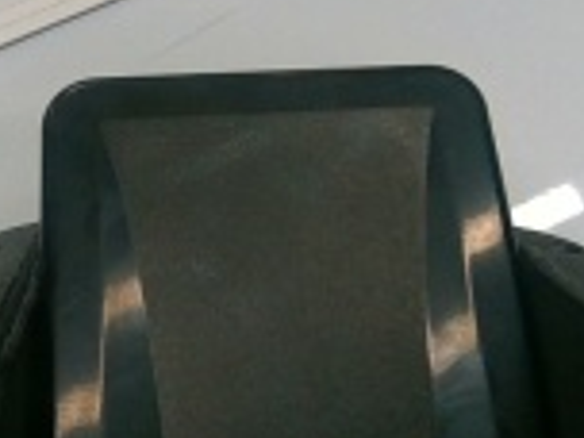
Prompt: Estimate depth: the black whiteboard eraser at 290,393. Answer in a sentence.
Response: I'd say 7.5 cm.

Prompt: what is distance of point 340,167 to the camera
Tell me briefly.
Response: 8.5 cm.

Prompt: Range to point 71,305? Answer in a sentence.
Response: The camera is 7.6 cm from point 71,305.

